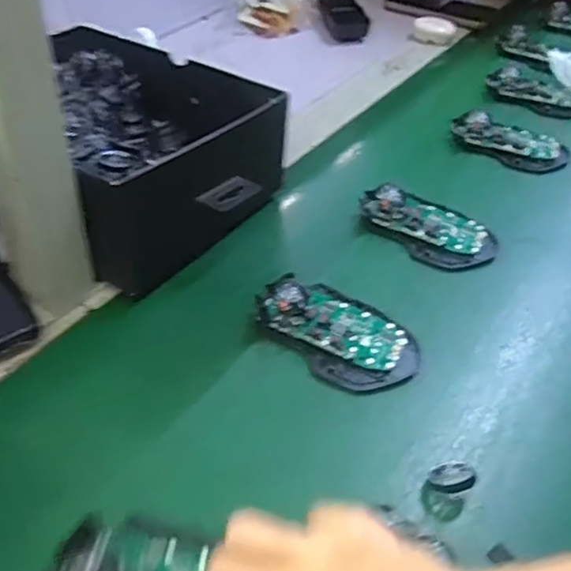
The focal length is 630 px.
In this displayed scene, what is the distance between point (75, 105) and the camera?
1.778 ft

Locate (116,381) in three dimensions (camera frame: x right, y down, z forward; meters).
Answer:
(-0.109, 0.061, 0.401)

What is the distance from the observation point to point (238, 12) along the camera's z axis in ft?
2.90

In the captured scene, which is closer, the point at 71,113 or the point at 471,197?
the point at 71,113

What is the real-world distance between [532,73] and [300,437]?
2.136ft

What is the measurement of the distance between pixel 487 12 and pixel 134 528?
3.040ft

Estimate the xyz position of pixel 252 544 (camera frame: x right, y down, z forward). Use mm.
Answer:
(-13, 105, 253)

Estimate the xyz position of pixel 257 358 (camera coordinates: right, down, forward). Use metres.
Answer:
(-0.019, 0.049, 0.421)

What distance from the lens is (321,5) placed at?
35.56 inches

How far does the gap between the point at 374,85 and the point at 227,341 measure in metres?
0.44

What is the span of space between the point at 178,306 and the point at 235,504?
153 millimetres

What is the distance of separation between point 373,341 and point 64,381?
20.5 centimetres

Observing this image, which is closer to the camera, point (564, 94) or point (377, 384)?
point (377, 384)

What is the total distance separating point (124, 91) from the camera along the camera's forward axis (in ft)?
1.93

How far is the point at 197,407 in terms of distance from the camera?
40.1cm

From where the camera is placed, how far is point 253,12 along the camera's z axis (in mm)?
878

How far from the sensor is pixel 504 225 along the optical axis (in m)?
0.57

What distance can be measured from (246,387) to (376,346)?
0.308 feet

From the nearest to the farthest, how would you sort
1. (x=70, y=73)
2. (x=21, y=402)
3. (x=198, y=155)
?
(x=21, y=402)
(x=198, y=155)
(x=70, y=73)

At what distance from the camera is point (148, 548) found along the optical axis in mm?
316

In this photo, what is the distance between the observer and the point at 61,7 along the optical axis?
0.70m

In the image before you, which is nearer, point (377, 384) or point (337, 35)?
point (377, 384)

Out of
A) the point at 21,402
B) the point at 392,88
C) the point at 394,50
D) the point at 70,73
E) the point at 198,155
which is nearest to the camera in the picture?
the point at 21,402
